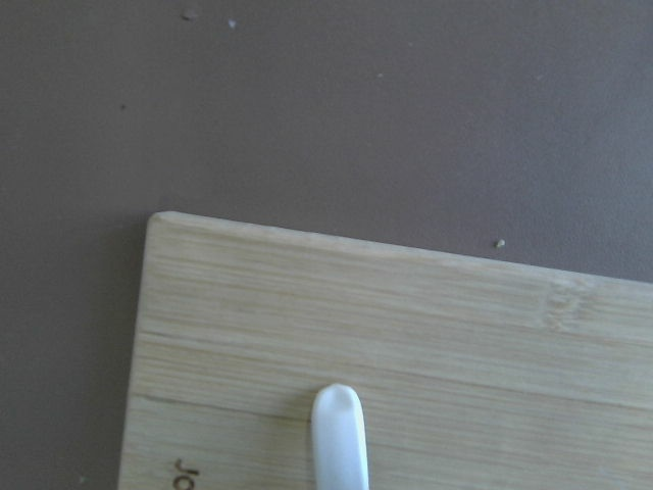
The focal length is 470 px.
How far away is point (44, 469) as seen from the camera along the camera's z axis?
186 millimetres

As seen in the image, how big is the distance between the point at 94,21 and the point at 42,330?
116 millimetres

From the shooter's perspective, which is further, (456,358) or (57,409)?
(57,409)

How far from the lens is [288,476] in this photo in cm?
16.6

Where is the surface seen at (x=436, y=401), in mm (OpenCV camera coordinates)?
(37, 55, 163)

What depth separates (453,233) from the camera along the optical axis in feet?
0.569

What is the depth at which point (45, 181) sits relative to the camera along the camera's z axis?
0.175 meters

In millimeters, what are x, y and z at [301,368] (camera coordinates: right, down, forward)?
(-9, 43, 162)

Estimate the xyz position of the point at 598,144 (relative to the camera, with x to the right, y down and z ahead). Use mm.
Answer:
(97, -36, 170)

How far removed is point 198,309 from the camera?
16.1 cm

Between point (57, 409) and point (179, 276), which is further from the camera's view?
point (57, 409)

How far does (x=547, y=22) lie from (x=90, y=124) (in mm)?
168

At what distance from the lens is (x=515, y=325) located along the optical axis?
0.525 feet

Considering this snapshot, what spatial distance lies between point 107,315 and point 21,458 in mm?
69

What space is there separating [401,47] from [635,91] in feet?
0.278

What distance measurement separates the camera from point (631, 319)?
0.159 meters

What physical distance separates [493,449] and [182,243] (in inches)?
5.08

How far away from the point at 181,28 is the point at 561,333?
0.558ft

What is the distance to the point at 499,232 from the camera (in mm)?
173

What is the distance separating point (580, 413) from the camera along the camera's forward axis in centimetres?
16.3
